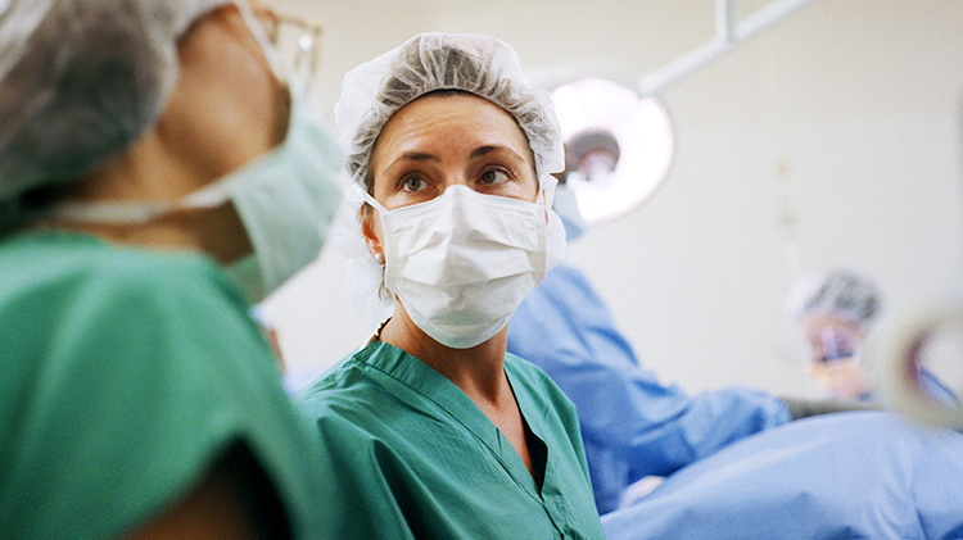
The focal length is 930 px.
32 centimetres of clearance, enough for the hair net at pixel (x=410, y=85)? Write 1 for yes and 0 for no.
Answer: 1
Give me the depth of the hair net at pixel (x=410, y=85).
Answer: about 78.1 centimetres
